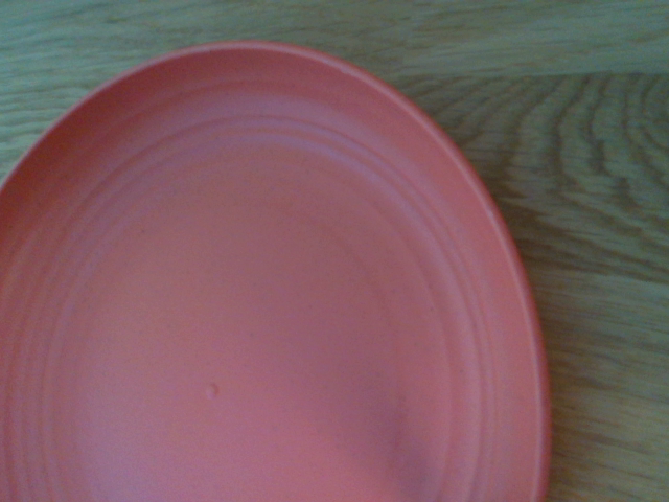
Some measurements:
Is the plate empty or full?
It's empty
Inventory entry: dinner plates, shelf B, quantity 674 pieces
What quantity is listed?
The listed quantity is 674 pieces.
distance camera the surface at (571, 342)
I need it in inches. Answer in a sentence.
The surface at (571, 342) sits about 6.4 in away.
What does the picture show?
A plain reddish-pink plate with raised rings sits on a wood-grain surface, partly cut off by the edge of the photo.
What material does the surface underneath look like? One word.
Wood
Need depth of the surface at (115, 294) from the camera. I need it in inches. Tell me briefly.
Around 8.5 in.
